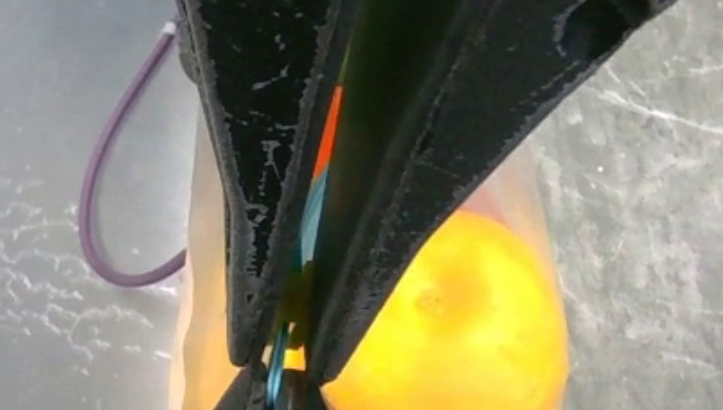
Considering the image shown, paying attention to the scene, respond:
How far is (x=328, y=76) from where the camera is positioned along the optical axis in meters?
0.086

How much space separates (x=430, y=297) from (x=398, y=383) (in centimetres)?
2.5

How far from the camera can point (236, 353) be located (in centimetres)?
12.4

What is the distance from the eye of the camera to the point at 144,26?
0.537 meters

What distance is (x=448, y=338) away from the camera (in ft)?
0.695

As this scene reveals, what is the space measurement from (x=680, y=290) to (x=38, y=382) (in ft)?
1.241

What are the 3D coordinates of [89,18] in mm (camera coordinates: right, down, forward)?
(-190, -128, 546)

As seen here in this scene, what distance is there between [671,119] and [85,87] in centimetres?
37.1

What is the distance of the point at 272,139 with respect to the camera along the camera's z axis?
0.091m

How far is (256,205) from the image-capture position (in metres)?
0.099

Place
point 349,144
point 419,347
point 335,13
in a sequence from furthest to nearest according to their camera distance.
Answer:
point 419,347
point 349,144
point 335,13

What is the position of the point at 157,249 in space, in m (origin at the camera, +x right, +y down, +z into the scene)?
(-0.128, 0.028, 0.479)

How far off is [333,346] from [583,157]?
0.376 meters

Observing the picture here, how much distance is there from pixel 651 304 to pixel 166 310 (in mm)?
279

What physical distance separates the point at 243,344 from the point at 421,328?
0.096m

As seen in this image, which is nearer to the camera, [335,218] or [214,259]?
[335,218]

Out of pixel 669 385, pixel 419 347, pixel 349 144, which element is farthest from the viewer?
pixel 669 385

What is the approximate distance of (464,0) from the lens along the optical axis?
0.257 feet

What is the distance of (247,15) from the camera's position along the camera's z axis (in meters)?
0.079

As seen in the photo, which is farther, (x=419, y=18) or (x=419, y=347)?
(x=419, y=347)

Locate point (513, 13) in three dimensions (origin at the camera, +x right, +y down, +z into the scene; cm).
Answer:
(1.4, -1.8, 7.8)

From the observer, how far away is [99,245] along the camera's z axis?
1.590 ft

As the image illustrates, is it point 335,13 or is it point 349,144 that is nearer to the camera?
point 335,13
